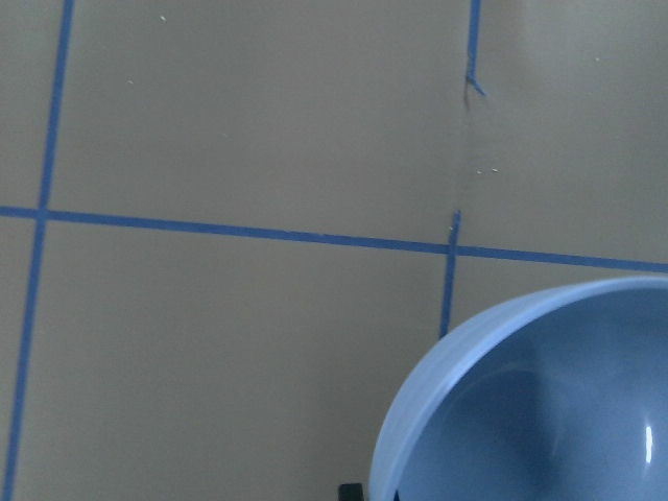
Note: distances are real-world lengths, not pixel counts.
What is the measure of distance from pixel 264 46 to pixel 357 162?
0.459ft

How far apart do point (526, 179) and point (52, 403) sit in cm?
50.0

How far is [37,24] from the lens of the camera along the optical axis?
445 mm

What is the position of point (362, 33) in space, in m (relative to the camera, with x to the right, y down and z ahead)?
(0.027, -0.210, 0.465)

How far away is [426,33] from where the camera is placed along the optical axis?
1.539 ft

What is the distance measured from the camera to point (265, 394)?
1.481 feet

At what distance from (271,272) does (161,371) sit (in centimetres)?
13.8

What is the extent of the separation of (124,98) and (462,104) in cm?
32.3

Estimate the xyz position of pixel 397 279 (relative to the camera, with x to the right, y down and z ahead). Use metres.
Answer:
(0.060, 0.025, 0.463)

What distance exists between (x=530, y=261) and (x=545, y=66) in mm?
196

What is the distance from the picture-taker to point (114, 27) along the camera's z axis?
45.0 cm

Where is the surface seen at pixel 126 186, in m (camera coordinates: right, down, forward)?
(-0.194, -0.062, 0.454)

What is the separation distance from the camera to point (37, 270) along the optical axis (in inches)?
17.52

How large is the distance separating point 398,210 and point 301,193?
0.095 meters

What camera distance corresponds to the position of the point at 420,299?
463mm

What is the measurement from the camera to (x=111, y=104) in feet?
1.487

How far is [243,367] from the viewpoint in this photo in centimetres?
45.4

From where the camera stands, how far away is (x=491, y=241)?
47.3 cm
